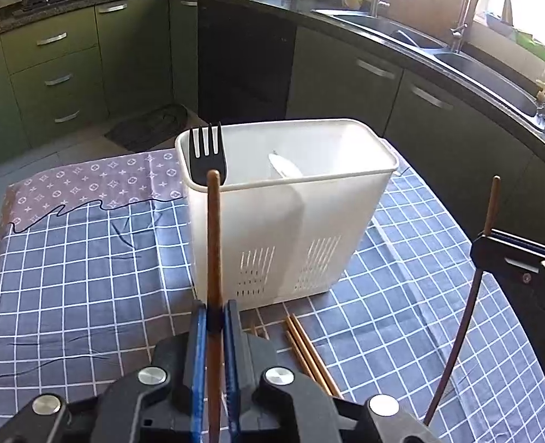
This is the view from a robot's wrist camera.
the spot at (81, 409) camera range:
6 cm
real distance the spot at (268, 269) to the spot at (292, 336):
8 cm
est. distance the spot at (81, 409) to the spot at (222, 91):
158 cm
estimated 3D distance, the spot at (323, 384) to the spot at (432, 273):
20 cm
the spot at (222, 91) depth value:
148 cm
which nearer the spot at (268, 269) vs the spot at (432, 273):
The spot at (268, 269)
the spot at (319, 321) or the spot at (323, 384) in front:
The spot at (323, 384)
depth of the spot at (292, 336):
29 cm
